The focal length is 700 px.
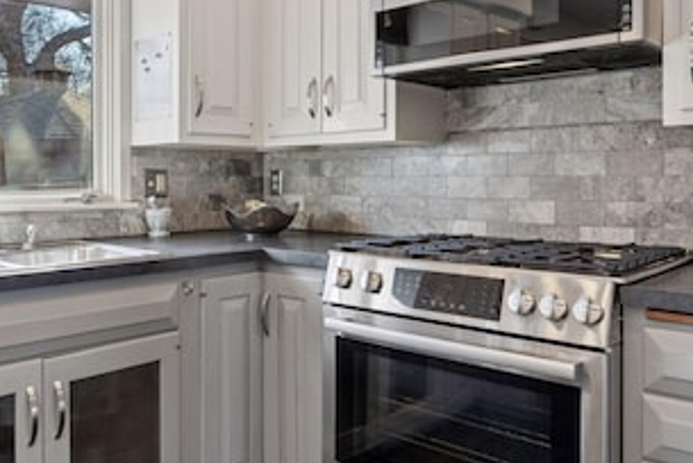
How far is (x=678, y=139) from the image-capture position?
88.9 inches

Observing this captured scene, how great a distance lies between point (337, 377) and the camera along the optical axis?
2225 millimetres

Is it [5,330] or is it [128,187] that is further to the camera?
[128,187]

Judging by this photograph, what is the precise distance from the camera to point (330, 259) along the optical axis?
2.20 m

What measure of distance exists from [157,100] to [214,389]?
1.16 meters

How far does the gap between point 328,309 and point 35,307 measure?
2.87 ft

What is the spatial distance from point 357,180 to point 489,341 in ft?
4.15

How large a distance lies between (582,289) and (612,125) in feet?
2.73

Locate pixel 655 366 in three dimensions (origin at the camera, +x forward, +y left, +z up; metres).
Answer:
(1.72, -0.68, -0.30)

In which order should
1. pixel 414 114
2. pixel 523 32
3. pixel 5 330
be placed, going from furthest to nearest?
pixel 414 114 → pixel 523 32 → pixel 5 330

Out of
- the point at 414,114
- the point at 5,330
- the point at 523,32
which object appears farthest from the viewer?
the point at 414,114

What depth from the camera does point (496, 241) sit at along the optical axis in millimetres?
2507

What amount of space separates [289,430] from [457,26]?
1464mm

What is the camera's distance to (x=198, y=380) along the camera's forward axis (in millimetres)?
2268

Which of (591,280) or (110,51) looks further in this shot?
(110,51)

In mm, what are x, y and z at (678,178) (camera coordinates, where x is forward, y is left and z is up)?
(2268, -987, 173)

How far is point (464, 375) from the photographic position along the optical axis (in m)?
1.96

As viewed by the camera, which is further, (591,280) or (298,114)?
(298,114)

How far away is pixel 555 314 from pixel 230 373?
1109 mm

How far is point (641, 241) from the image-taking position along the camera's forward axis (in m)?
2.34

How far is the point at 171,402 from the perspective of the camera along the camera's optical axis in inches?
86.4

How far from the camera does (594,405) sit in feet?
5.74

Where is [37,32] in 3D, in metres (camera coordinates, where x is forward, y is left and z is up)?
(2.54, 1.21, 0.78)
